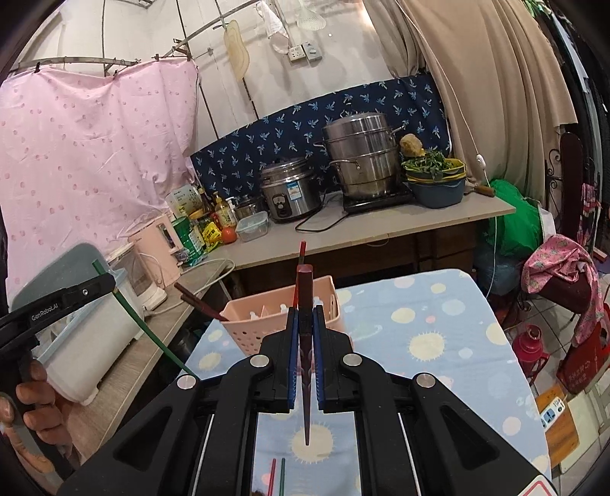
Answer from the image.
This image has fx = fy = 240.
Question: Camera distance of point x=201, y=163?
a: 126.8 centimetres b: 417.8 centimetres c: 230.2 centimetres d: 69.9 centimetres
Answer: a

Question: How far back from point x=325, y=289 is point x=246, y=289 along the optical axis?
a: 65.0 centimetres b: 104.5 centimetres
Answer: a

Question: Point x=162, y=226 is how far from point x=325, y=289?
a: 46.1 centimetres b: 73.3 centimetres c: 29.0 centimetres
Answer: b

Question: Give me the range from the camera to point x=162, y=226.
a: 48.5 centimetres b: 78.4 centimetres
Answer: b

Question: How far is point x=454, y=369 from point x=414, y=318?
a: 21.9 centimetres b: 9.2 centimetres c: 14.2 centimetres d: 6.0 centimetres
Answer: c

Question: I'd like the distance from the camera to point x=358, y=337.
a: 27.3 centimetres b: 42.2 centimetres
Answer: b

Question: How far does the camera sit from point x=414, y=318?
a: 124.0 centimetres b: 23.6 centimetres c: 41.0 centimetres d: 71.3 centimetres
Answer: c

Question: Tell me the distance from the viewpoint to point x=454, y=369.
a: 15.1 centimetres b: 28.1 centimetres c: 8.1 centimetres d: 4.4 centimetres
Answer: b

